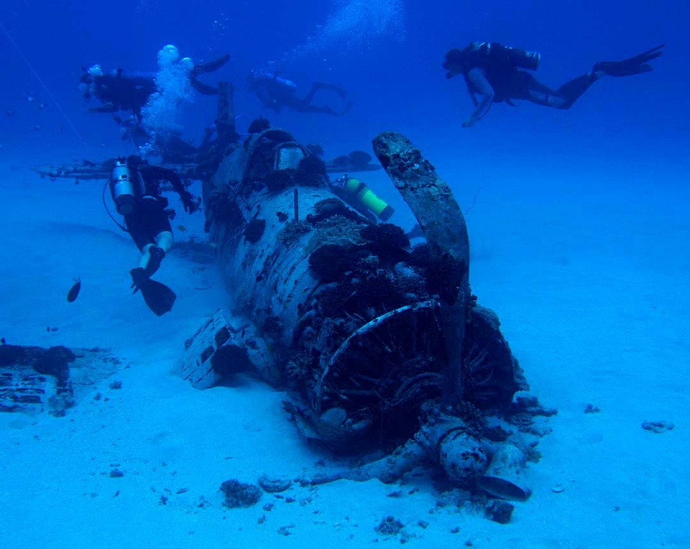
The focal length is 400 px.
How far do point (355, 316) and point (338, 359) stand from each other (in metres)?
0.63

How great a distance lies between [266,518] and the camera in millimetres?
3592

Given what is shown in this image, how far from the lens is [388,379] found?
4.14m

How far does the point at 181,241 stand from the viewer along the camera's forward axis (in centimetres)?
1322

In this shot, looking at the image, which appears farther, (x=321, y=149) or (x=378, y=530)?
(x=321, y=149)

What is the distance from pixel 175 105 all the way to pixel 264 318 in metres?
16.8

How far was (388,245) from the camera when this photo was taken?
17.1ft

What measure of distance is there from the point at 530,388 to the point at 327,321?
311 cm

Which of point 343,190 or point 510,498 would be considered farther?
point 343,190

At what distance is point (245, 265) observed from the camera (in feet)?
23.4

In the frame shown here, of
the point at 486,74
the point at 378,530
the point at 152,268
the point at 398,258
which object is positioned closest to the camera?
the point at 378,530

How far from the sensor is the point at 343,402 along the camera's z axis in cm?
411

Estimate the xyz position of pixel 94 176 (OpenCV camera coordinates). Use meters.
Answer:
(-7.41, -2.92, 11.88)

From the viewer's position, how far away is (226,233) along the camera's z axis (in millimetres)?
8781

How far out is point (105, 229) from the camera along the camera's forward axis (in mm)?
14570

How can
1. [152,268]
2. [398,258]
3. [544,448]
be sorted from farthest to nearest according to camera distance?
[152,268]
[398,258]
[544,448]

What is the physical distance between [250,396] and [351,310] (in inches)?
85.3

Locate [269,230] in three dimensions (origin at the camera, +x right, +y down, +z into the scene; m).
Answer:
(-1.30, -0.76, 6.91)

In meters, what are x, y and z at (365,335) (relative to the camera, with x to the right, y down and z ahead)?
(0.20, 0.60, 3.95)

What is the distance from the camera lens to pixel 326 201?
22.7ft

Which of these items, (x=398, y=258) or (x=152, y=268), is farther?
(x=152, y=268)

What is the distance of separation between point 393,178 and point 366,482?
3.18 meters

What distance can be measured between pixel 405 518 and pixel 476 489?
28.6 inches
